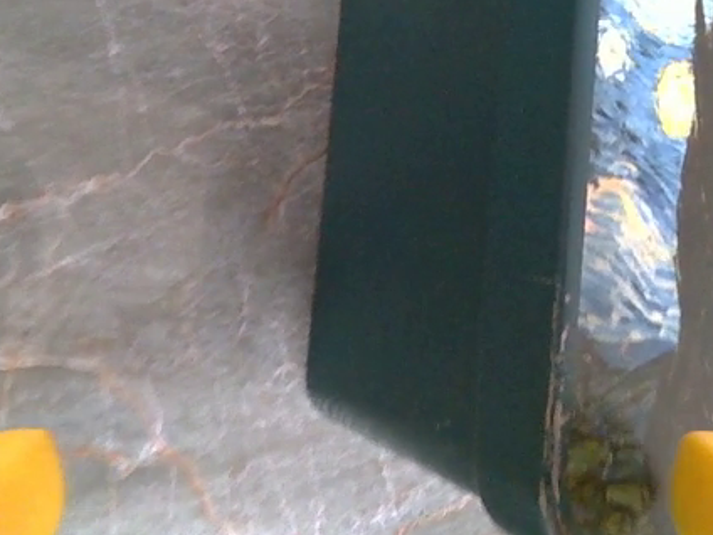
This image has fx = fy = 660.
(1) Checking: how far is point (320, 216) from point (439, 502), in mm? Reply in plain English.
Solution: Roughly 80 millimeters.
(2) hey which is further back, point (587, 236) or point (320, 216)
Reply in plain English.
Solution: The more distant is point (320, 216).
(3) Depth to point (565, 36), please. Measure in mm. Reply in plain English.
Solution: I'd say 88 millimeters.
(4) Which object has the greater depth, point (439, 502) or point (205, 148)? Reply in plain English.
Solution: Farther: point (439, 502)
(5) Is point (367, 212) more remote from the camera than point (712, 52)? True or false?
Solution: True
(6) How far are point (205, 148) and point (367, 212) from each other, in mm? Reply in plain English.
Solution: 36 millimeters or so.
